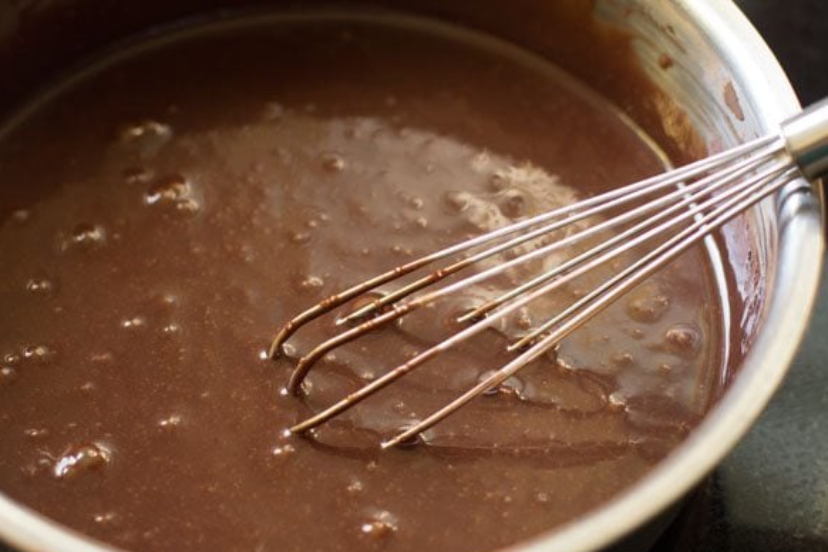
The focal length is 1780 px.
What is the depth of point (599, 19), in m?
0.43
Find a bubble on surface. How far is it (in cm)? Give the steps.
Pixel: (81, 460)
Edges: (53, 471), (108, 450)
Apparent span = √((108 − 53)² + (471 − 450)²) = 59 px
Actual span ≈ 1.2 cm
Distance from the camera = focal length × actual span ÷ apparent span = 1780 × 1.2 ÷ 59 = 36.2 cm
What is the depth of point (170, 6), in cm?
46.0
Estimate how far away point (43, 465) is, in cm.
37.1
